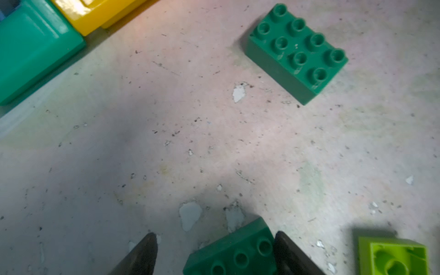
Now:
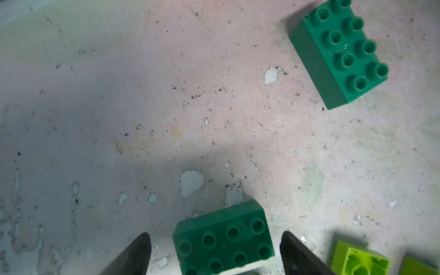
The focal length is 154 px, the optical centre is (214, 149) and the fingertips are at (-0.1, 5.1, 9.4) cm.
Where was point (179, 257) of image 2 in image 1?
out of view
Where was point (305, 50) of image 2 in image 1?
[262, 61]
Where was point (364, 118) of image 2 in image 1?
[344, 101]
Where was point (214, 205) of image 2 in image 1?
[217, 231]
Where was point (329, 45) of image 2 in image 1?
[279, 50]
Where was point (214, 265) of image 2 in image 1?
out of view
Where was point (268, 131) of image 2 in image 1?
[250, 144]
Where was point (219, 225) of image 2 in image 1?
[226, 252]
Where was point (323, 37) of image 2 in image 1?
[271, 46]
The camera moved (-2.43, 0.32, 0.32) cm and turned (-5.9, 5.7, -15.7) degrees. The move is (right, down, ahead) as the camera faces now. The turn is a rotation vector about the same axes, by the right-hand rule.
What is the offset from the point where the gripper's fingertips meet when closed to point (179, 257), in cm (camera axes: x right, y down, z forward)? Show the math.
In image 1: out of view, so can't triangulate
Estimated depth ≈ 9.8 cm
Right of the camera ≈ -2.2 cm
Down from the camera ≈ 6.3 cm
From the fingertips = (right, down, depth) - fingertips = (-2.2, 6.3, 9.8) - (-0.1, 5.1, 9.4) = (-2.1, 1.2, 0.4) cm
If I closed now, would that point be between the fingertips? maybe
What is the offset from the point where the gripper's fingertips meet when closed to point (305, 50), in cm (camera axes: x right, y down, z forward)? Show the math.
In image 1: (262, 61)
Lens distortion: small
With the camera's turn undone = (262, 61) rotated by (5.9, -5.7, 15.7) degrees = (273, 57)
Disparity in x = 273 - 305 = -32 px
Pixels from centre = 273 - 214 = 59 px
Depth = (focal length · move right - pixels from centre · move ahead) / disparity = (154 · (-2.43) - 59 · 0.32) / (-32) = (-374.22 - 18.88) / (-32) = -393.1 / (-32) = 12.3 cm
Right of the camera ≈ 7.3 cm
Down from the camera ≈ -7.4 cm
From the fingertips = (right, down, depth) - fingertips = (7.3, -7.4, 12.3) - (-0.1, 5.1, 9.4) = (7.4, -12.5, 2.9) cm
If I closed now, would that point be between the fingertips? no
